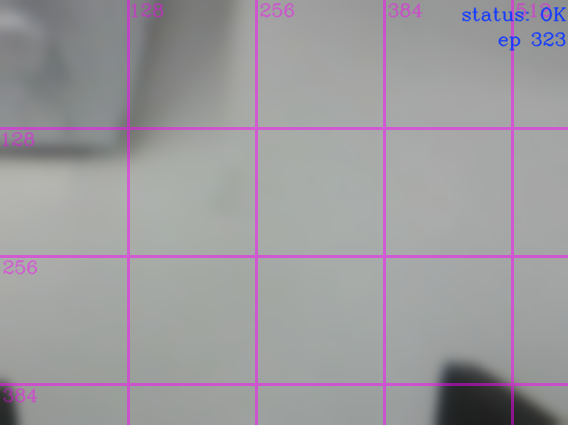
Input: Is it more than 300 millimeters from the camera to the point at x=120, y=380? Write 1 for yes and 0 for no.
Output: 1
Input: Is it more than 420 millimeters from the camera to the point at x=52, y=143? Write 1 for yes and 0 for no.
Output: 1
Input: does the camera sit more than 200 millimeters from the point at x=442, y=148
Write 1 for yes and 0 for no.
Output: 1
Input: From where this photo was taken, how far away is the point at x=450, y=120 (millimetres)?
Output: 603 millimeters
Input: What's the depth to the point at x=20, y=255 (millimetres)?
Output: 469 millimeters
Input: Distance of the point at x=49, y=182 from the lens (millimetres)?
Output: 520 millimeters
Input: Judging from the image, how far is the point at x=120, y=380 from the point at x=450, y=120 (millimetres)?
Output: 339 millimeters
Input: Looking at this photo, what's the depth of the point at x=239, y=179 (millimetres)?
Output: 537 millimeters
